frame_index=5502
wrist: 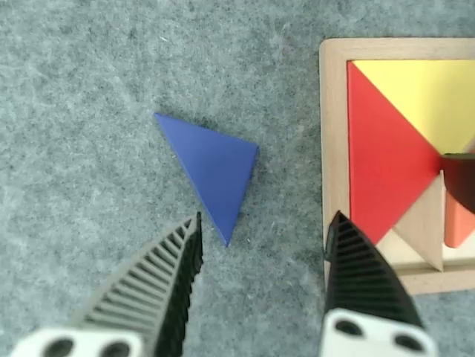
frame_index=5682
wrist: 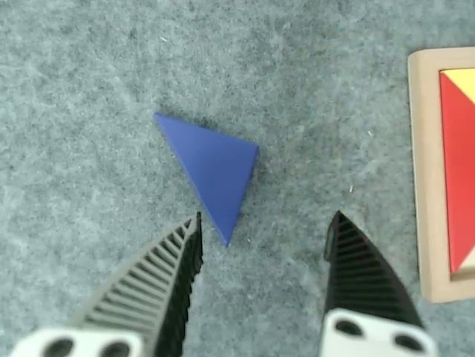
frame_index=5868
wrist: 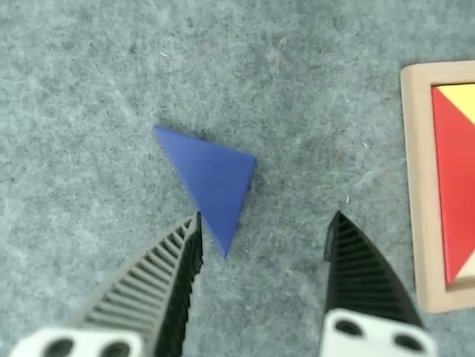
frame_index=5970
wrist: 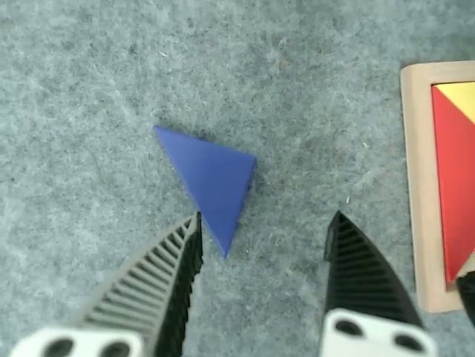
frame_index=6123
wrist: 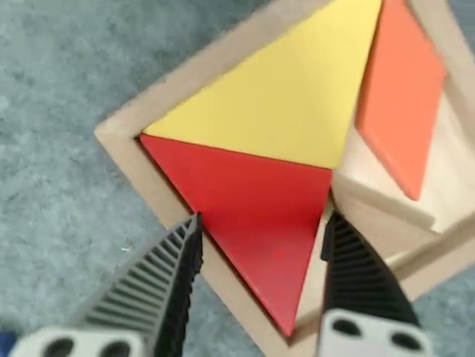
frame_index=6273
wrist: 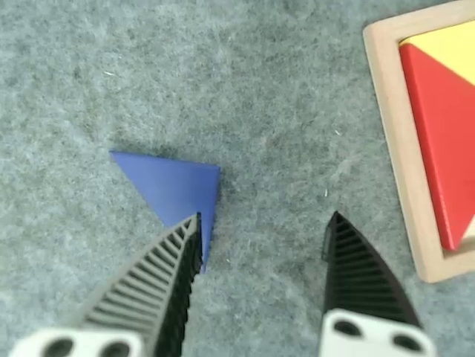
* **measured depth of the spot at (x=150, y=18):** 14.9 cm
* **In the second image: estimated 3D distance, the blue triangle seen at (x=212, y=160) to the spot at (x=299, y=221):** 5.3 cm
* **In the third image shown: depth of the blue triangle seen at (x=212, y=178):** 14.9 cm
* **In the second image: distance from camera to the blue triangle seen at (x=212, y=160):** 14.6 cm
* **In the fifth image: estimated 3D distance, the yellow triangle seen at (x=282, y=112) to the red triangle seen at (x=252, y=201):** 3.3 cm
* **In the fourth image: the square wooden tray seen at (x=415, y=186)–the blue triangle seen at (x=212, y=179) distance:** 10.1 cm
